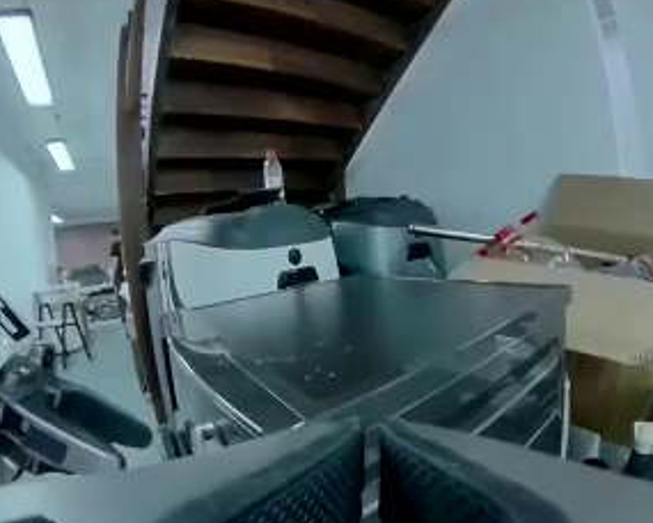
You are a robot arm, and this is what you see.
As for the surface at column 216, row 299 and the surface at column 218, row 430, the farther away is the surface at column 216, row 299.
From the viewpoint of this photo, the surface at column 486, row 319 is 15.9 inches away.
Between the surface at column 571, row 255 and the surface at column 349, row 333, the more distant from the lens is the surface at column 571, row 255.
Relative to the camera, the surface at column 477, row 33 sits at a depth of 53.6 inches.
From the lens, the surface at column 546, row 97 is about 47.5 inches away.
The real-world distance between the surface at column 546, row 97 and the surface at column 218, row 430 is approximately 63.9 inches.
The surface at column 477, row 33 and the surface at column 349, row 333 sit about 65.1 inches from each other.
